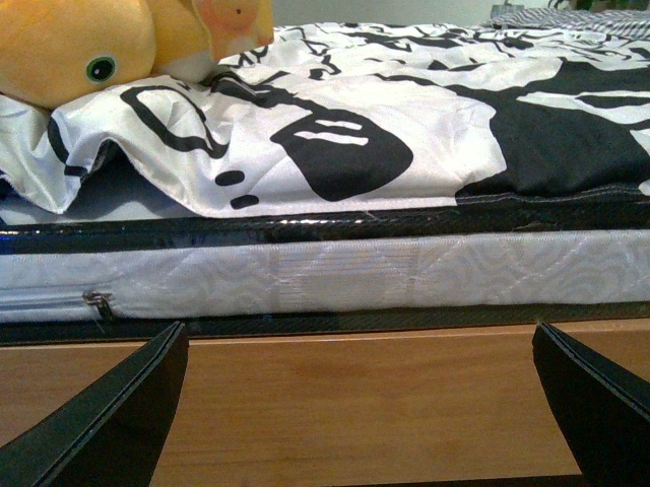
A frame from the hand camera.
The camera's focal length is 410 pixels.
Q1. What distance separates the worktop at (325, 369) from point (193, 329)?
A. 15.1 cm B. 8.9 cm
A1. B

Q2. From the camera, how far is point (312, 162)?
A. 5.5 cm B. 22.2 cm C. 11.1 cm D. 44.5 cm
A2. B

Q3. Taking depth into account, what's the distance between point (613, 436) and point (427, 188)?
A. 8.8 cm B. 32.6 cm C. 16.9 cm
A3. C

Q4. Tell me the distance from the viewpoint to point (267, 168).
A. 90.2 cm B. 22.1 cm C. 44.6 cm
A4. B

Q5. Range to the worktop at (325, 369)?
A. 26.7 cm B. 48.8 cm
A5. A

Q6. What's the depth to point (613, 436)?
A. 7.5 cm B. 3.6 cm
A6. A

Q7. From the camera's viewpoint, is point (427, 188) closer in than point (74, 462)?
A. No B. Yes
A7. A

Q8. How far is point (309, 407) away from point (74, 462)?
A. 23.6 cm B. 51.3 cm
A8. A

